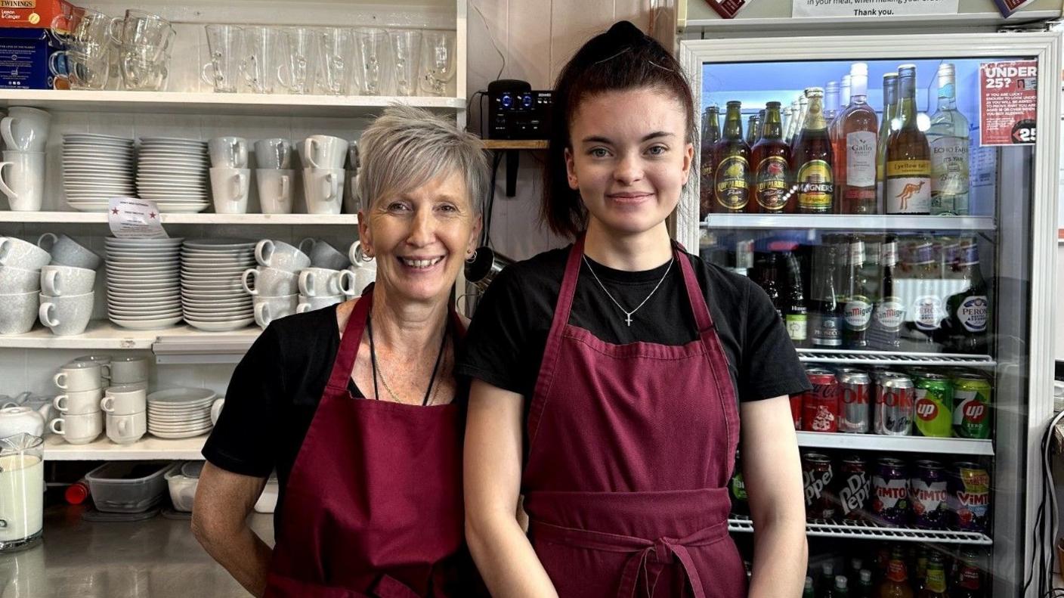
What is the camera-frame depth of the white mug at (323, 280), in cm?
204.3
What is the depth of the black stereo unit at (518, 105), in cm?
220.7
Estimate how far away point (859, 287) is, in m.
2.037
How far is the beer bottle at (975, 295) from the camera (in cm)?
196.9
